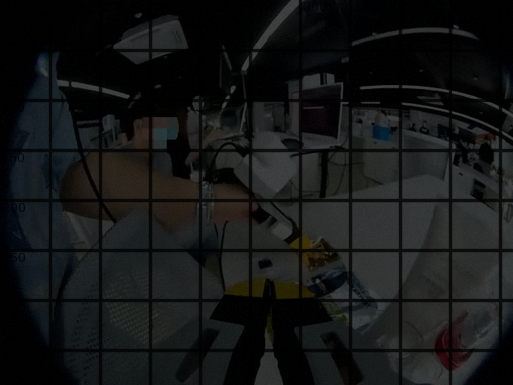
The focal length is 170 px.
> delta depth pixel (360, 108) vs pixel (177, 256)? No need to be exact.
Looks like 3708 mm.
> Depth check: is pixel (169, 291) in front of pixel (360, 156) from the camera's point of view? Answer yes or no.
yes
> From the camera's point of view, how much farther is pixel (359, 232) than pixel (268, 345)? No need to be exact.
Estimated 177 mm.
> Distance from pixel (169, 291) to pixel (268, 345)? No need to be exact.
Estimated: 127 mm.
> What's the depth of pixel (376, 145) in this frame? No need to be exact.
Pixel (376, 145) sits about 2288 mm away.
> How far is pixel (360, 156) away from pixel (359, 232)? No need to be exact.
I'd say 3432 mm.
